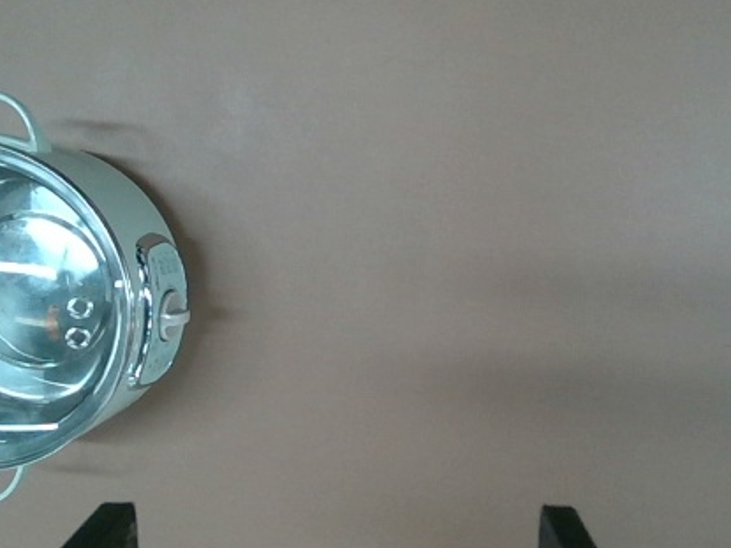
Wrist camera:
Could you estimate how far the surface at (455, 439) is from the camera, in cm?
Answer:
around 62.8 centimeters
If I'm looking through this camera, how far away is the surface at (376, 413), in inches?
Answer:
around 24.7 inches
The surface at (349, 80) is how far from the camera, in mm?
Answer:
around 601 millimeters
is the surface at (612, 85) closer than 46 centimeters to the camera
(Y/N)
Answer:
N
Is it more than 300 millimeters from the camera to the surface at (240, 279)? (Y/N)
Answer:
Y
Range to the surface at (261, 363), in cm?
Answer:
around 62.7 centimeters
